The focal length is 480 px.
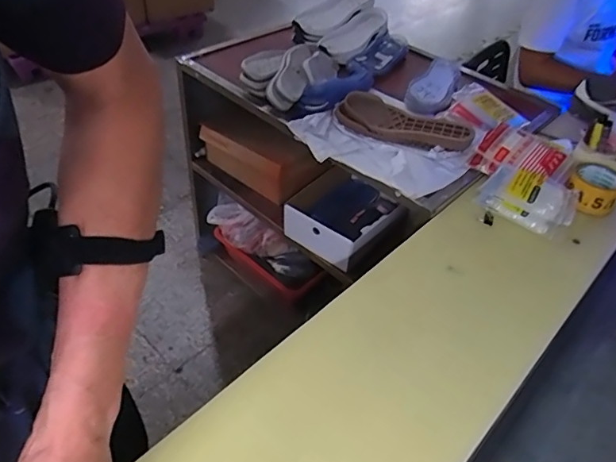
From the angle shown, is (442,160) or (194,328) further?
(194,328)

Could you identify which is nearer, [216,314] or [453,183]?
[453,183]

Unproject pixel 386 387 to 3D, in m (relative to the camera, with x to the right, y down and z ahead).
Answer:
(0.106, 0.211, 0.653)

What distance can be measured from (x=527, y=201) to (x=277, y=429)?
0.57 metres

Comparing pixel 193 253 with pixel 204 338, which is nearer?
pixel 204 338

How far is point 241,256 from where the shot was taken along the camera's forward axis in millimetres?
1497

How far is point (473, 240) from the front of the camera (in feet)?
2.79

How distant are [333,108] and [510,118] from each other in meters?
0.41

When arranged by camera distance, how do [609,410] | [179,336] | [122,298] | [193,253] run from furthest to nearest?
[193,253], [179,336], [609,410], [122,298]

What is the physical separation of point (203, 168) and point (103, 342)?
1128 mm

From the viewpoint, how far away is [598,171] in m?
0.92

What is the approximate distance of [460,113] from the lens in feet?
3.58

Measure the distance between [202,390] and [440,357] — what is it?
0.92m

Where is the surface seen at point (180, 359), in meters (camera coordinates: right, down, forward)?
(-0.380, 0.385, 1.445)

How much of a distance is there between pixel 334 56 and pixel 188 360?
3.144 feet

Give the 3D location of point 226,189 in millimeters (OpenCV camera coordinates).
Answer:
(-232, -119, 1383)

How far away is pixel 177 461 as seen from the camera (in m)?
0.58

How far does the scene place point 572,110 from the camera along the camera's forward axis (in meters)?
1.15

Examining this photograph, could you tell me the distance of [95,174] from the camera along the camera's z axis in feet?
1.13

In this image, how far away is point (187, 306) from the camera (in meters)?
1.58

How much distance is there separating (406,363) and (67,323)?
47.2cm

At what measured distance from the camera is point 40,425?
1.064 ft

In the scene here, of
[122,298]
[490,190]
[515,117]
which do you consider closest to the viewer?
[122,298]
